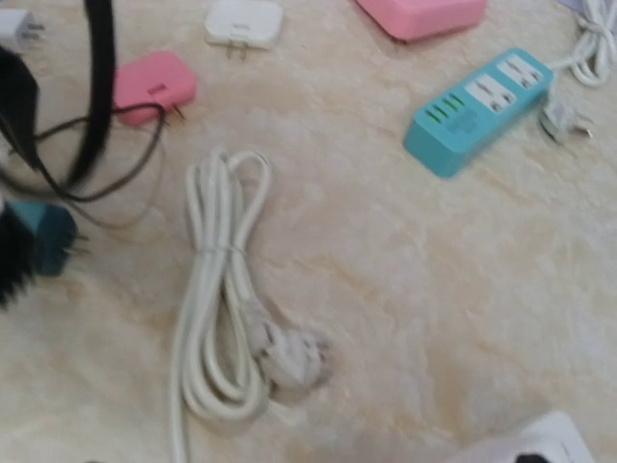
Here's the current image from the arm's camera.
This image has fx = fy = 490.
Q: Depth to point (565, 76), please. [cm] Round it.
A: Its depth is about 44 cm.
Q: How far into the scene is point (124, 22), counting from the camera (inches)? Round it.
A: I'd say 17 in.
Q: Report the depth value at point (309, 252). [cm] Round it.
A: About 32 cm from the camera.
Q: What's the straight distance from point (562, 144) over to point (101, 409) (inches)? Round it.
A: They're about 16 in apart.
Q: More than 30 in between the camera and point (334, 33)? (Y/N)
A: N
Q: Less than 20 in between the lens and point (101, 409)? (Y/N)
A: Y
